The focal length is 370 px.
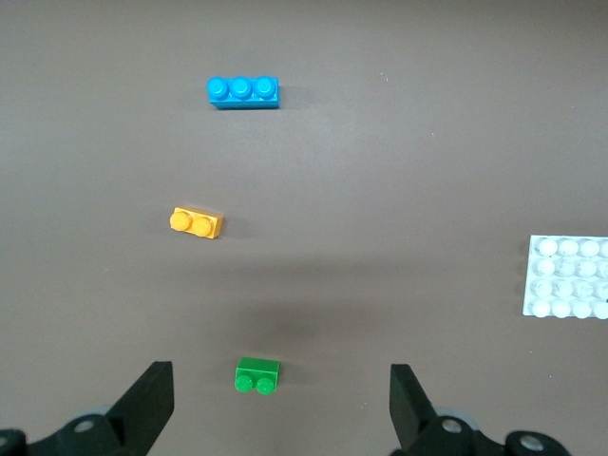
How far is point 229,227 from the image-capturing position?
0.560 m

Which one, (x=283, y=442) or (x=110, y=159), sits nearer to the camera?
(x=110, y=159)

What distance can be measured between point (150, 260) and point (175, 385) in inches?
8.11

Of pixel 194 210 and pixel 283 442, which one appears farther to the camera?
pixel 283 442

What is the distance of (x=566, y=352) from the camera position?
0.585m

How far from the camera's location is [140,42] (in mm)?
528

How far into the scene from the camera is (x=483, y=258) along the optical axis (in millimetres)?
566

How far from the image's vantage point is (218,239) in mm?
562

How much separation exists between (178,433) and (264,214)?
0.390 metres

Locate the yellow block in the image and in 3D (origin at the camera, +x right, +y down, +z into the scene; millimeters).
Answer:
(197, 223), at (-153, -12, 512)

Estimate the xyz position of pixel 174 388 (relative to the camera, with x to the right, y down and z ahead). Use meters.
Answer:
(-0.214, 0.252, 0.591)

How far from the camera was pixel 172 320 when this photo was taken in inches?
22.72

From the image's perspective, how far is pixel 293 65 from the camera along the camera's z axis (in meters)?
0.532

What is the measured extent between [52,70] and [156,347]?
44.1cm

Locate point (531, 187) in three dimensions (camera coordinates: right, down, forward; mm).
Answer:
(340, -67, 553)

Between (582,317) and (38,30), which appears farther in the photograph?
(582,317)

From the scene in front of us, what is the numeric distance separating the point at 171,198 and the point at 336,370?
1.224 feet

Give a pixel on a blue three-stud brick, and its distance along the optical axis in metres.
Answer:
(244,92), 0.487 metres

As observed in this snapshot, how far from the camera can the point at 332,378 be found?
1.930 feet

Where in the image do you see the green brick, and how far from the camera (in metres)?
[257,375], 0.545 metres
